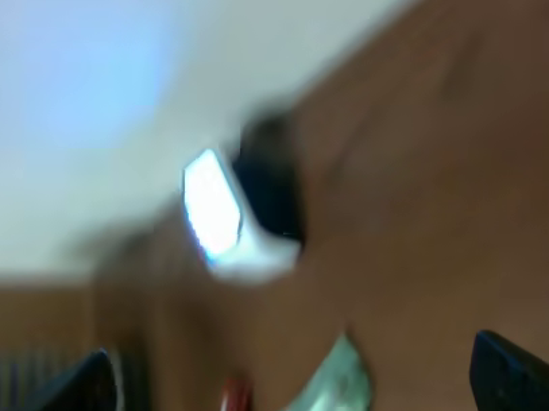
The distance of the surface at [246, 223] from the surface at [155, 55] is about 17 cm.
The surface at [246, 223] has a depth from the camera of 39 cm.
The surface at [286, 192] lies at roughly 45 cm from the camera.
